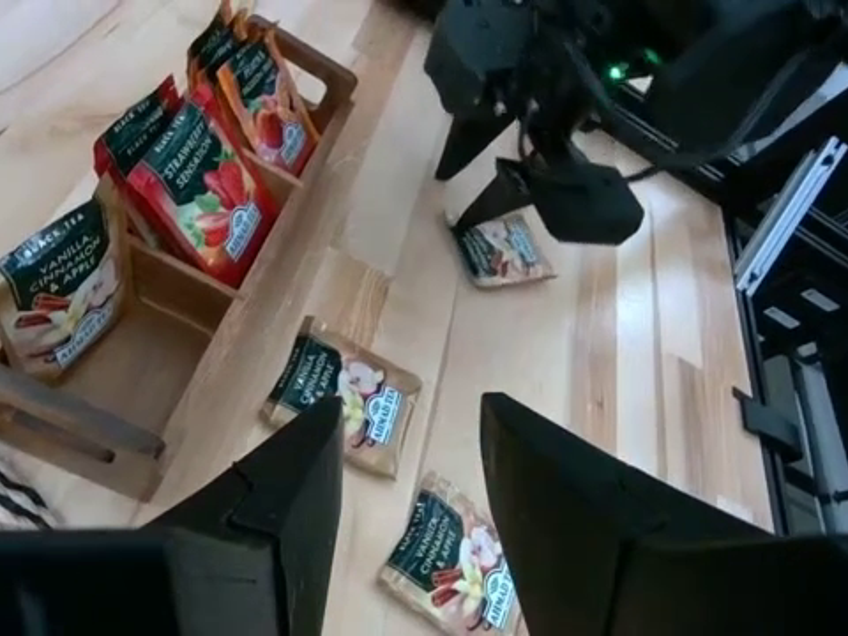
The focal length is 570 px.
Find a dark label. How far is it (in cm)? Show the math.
Position in the image: (48, 265)
Opposite edges: (12, 289), (106, 230)
Size in the image = √((106 - 12)² + (289 - 230)²) = 111 px
Actual size ≈ 4.0 cm
Depth = focal length · actual size / size in the image = 570 · 4.0 / 111 = 20.5 cm
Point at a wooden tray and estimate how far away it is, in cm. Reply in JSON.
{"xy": [103, 424], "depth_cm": 18.4}
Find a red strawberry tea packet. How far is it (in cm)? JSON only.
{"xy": [209, 209], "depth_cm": 25.4}
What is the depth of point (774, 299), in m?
0.659
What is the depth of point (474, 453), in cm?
31.9
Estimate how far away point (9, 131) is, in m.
0.290
